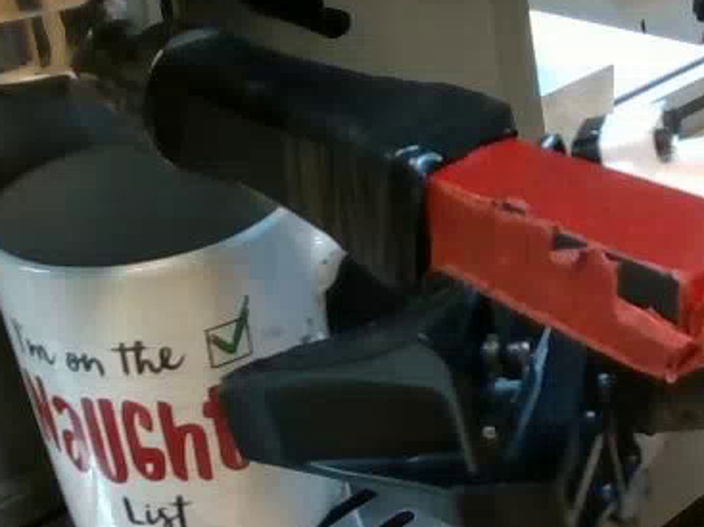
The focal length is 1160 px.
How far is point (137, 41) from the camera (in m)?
0.224
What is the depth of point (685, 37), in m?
1.126
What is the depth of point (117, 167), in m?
0.306
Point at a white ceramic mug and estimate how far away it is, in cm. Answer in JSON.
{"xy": [146, 276], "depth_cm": 26.0}
